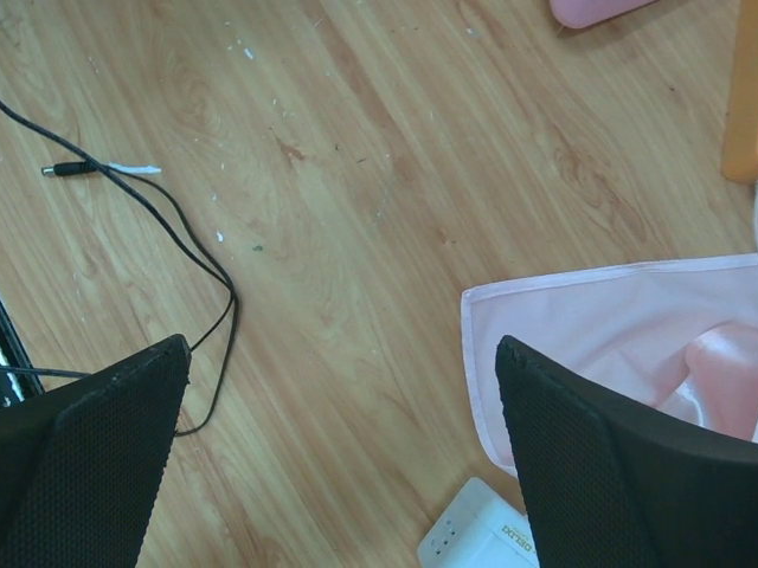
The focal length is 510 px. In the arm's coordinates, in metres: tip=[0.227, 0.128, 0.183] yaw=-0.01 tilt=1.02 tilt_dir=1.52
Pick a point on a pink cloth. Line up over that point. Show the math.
Pink cloth: at (674, 330)
Spot straight below the gripper: (332, 354)
Gap right in the image ≈ 0.215 m
Gap up in the image ≈ 0.016 m
Image right, in the arm's axes = (cos(yaw), sin(yaw)) = (cos(-0.01), sin(-0.01)) = (1.000, -0.010)
Image up, in the arm's axes = (-sin(yaw), cos(yaw)) = (0.010, 1.000)
Move = gap right × image right + gap up × image up = 0.215 × (1.000, -0.010) + 0.016 × (0.010, 1.000) = (0.215, 0.014) m
New position = tip + move = (0.227, 0.128) + (0.215, 0.014) = (0.442, 0.142) m
Length of the move = √(0.215² + 0.014²) = 0.215 m
Lined up before moving (within 0.02 m)? 0.215 ≥ 0.02, so no
